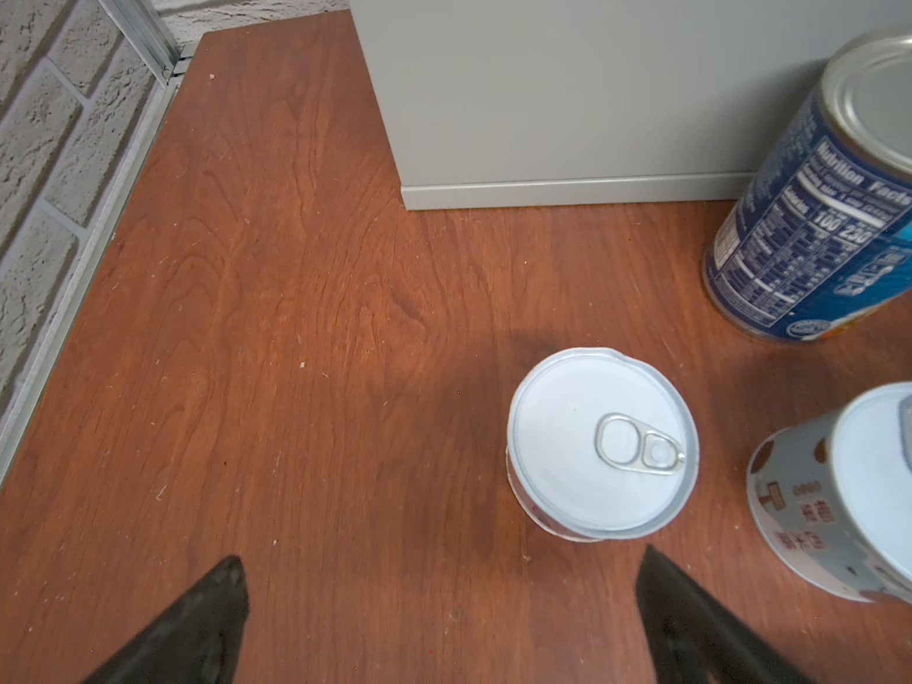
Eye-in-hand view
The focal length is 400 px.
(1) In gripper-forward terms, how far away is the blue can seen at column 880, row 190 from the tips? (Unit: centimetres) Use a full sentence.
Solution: The remaining forward travel before the fingers are even with the blue can seen at column 880, row 190 is 9.1 cm.
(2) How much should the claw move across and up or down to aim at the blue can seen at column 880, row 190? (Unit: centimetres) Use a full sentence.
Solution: The sideways and vertical offset from the gripper's axis to the blue can seen at column 880, row 190 is 16.3 cm to the right and 7.1 cm up.
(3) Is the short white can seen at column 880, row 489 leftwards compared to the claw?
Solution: No.
